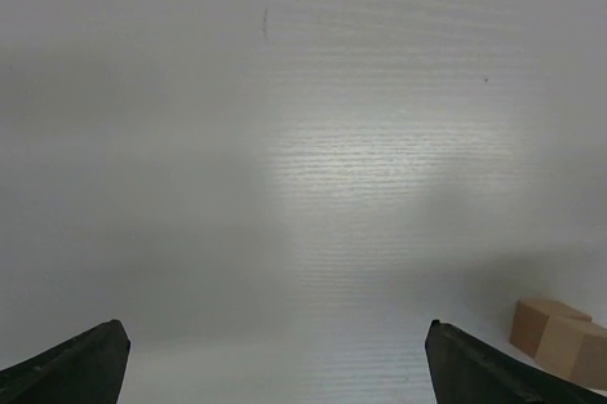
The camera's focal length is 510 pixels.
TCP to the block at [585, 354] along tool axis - 4.8 cm
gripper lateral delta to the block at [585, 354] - right 15.4 cm
